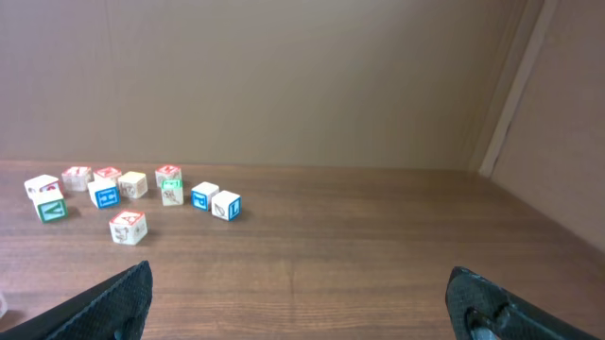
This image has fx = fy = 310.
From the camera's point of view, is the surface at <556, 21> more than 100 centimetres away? No
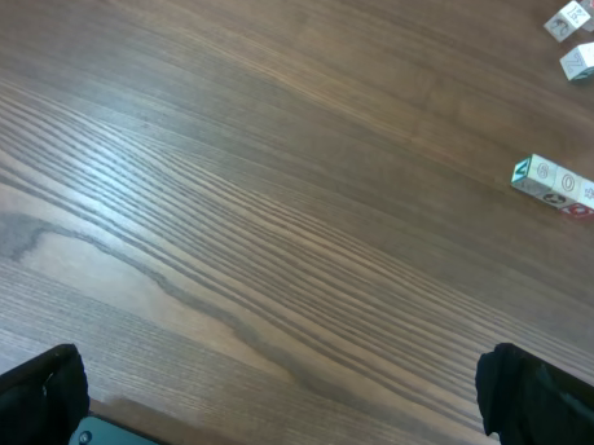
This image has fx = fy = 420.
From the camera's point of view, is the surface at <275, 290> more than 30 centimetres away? Yes
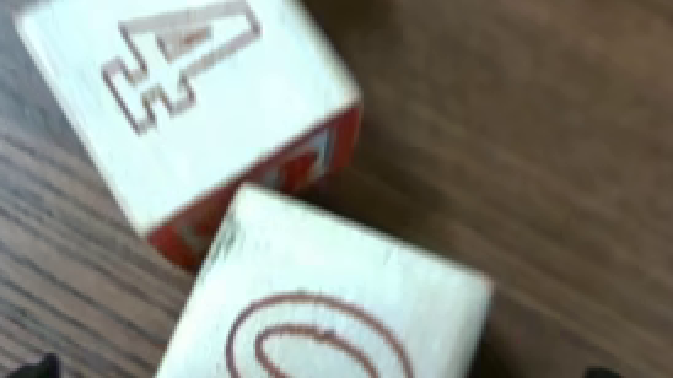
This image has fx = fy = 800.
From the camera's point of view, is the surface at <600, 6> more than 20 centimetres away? No
